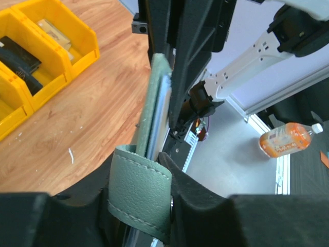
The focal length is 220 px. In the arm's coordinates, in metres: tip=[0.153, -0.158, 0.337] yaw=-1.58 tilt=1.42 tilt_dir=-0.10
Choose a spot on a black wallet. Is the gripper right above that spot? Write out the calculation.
Black wallet: pixel (15, 57)
Spot straight below the gripper: (51, 213)
Error right in the picture ≈ -0.140 m
Error up in the picture ≈ 0.287 m
Picture right, in the arm's axes = (cos(yaw), sin(yaw)) = (cos(-1.58), sin(-1.58)) = (-0.009, -1.000)
Picture up, in the arm's axes = (-sin(yaw), cos(yaw)) = (1.000, -0.009)
Move = error right * picture right + error up * picture up = -0.140 * (-0.009, -1.000) + 0.287 * (1.000, -0.009) = (0.288, 0.137) m
Goal = tip + move = (0.153, -0.158) + (0.288, 0.137) = (0.441, -0.021) m
Length of the move = sqrt(0.288^2 + 0.137^2) = 0.319 m
Lined up (within 0.02 m)? 0.319 >= 0.02, so no
